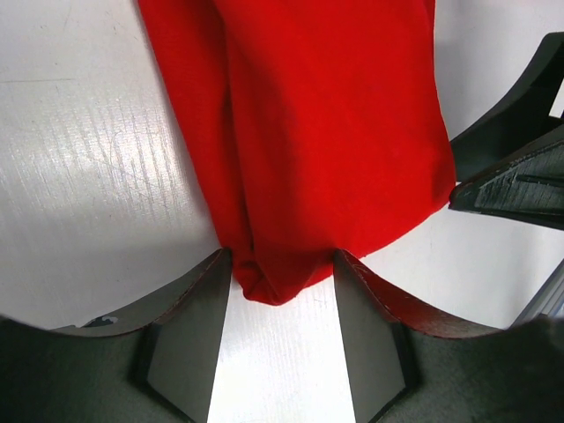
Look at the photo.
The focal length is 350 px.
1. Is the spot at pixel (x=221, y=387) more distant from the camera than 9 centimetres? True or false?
true
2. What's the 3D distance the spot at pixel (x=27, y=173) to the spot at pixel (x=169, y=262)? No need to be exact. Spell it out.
five centimetres
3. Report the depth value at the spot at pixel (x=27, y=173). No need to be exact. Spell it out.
ten centimetres
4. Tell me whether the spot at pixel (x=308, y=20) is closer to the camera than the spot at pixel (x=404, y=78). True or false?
true
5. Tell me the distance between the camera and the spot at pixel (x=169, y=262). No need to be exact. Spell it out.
thirteen centimetres
